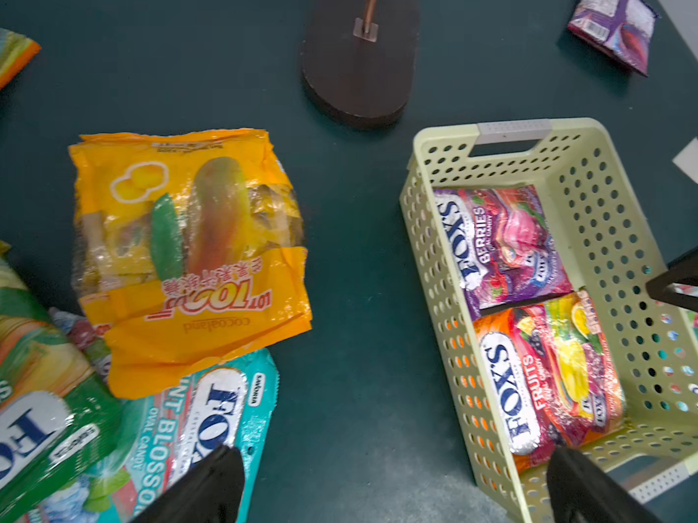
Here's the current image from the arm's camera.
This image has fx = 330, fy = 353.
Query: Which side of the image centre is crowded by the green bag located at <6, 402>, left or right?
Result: left
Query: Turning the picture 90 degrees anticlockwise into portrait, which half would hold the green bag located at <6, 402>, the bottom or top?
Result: bottom
